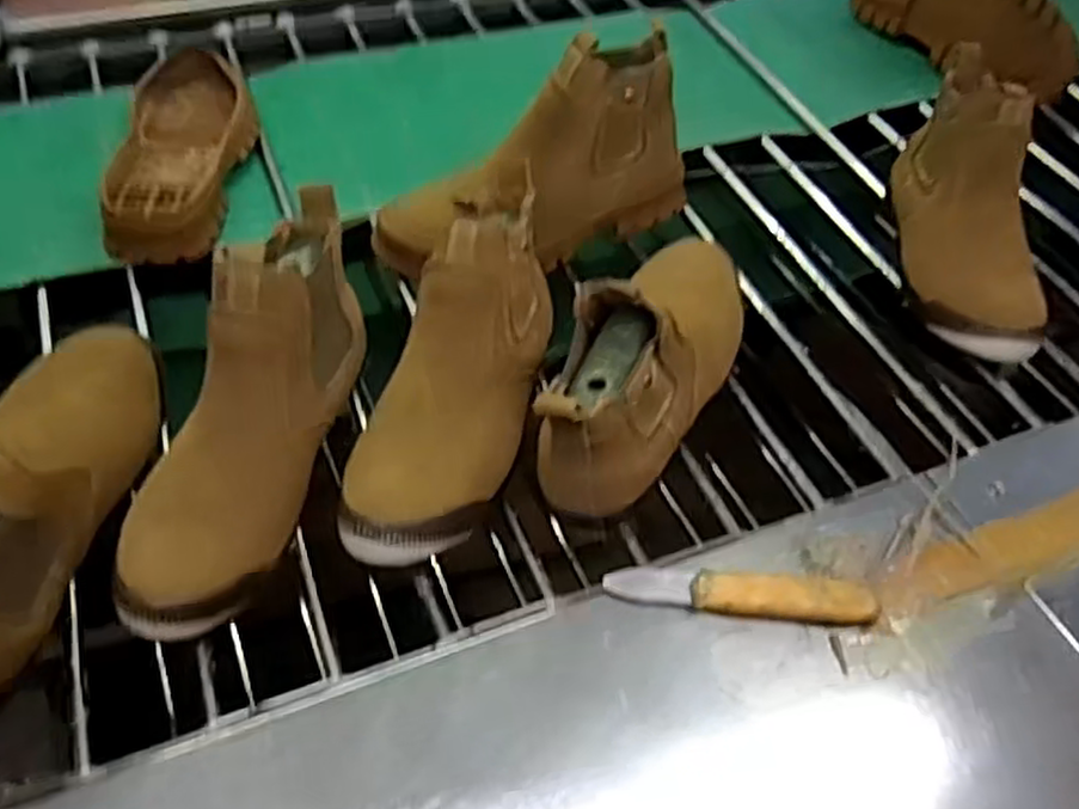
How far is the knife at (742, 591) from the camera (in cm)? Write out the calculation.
Edges: (602, 579), (879, 605)
True span across the line of sight: about 16.7 cm
Span in pixels = sqrt((879 - 602)^2 + (605 - 579)^2) = 278 px
Focal length: about 860 px
Distance from the camera = focal length * true span / span in pixels = 860 * 16.7 / 278 = 51.7 cm
